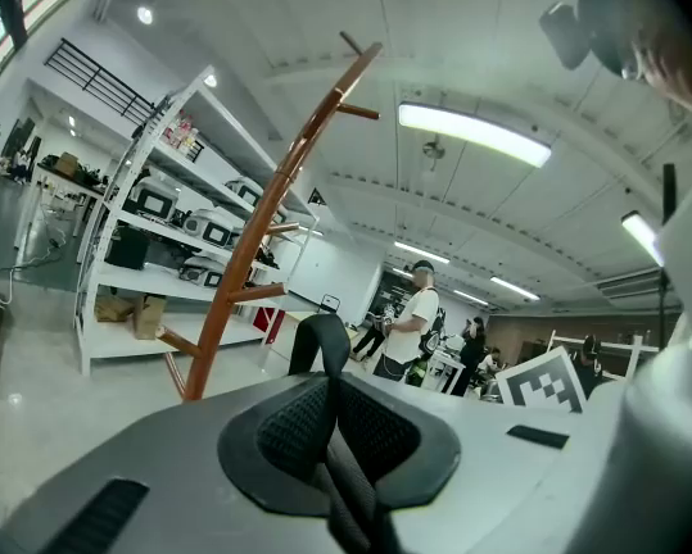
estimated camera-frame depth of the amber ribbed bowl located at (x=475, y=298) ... not found
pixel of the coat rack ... (x=240, y=253)
